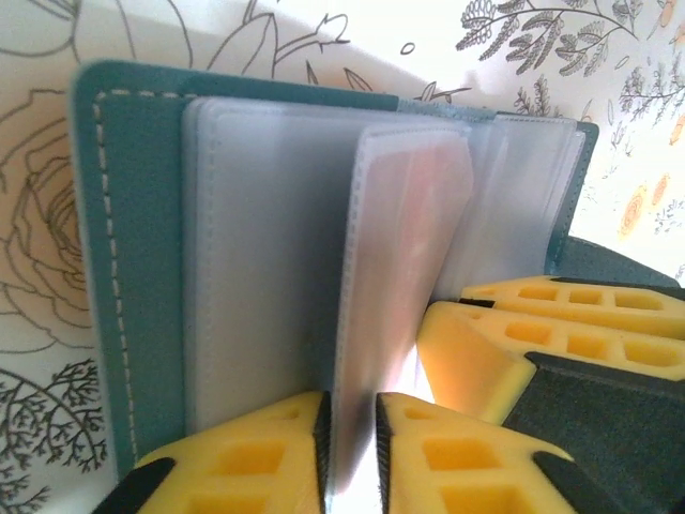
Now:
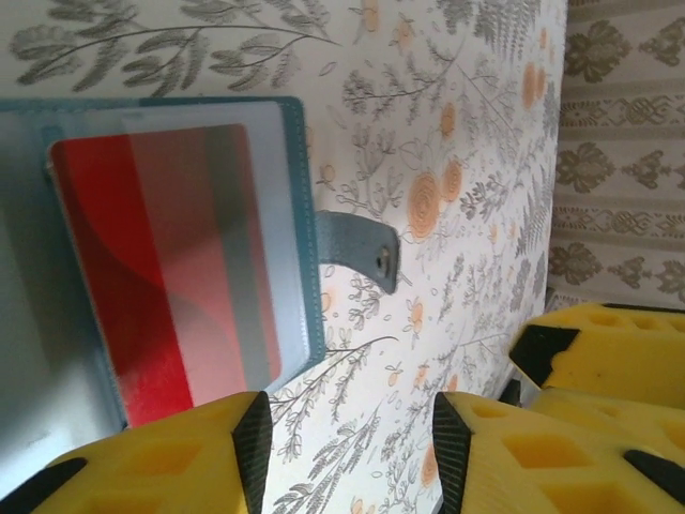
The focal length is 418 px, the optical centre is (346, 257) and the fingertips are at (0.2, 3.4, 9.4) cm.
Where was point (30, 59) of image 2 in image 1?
[467, 28]
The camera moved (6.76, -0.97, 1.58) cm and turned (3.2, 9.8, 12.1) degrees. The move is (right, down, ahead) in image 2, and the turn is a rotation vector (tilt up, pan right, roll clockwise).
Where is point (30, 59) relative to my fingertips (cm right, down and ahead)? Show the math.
Match in image 1: (467, 28)
Lens distortion: small
With the camera's turn undone = (467, 28) rotated by (-3.2, -9.8, -12.1) degrees = (346, 51)
Parallax in x = 346 - 30 = 316 px
Pixels from centre = 346 - 346 = 0 px
Depth = (focal length × move right - pixels from centre × move ahead) / parallax = (418 × 6.76 - 0 × 1.58) / 316 = (2825.68 - 0) / 316 = 2825.68 / 316 = 8.9 cm
Right of the camera = (x - centre x) × depth / focal length = (30 - 346) × 8.9 / 418 = -6.7 cm
Down from the camera = (y - centre y) × depth / focal length = (59 - 257) × 8.9 / 418 = -4.2 cm
From the fingertips = (right, down, depth) - fingertips = (-6.7, -4.2, 8.9) - (0.2, 3.4, 9.4) = (-6.9, -7.6, -0.5) cm
Would closing now pinch that exact spot? no
